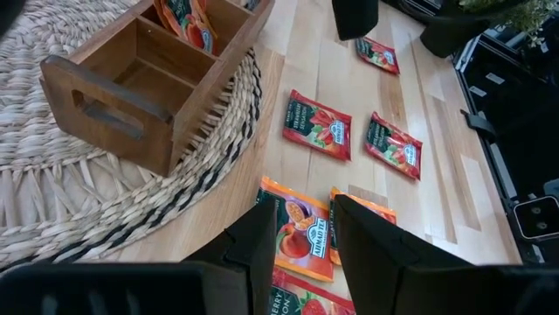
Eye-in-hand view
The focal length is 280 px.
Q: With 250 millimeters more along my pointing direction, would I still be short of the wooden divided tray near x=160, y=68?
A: No
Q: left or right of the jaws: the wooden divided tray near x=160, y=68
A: left
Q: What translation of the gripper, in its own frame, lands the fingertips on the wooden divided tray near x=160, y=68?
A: 111 millimeters to the left; 47 millimeters up; 148 millimeters forward
